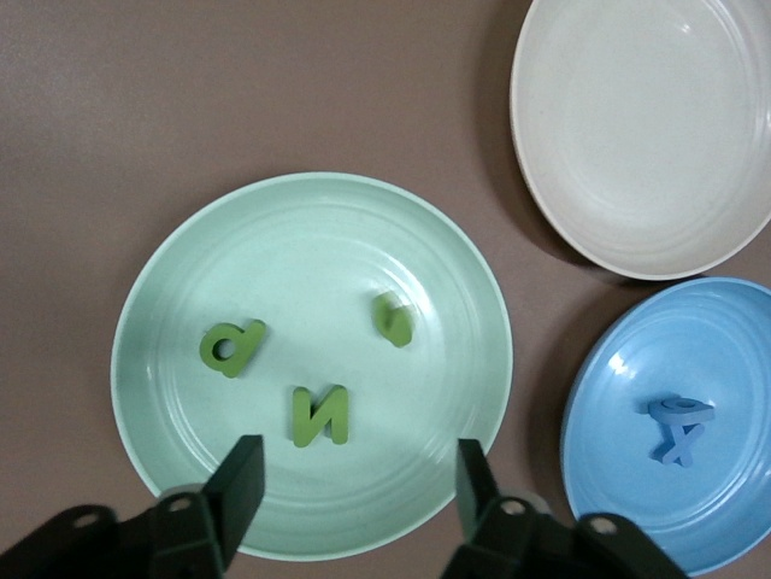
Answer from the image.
<question>Shift the hand to face the green plate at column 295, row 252: how much over and up or down (centimeters)? No need to be exact.</question>
<answer>left: 4 cm, up: 8 cm</answer>
<question>How far apart are the fingertips and the green letter at column 309, row 421 (centimeters)? No need to be exact.</question>
<answer>approx. 9 cm</answer>
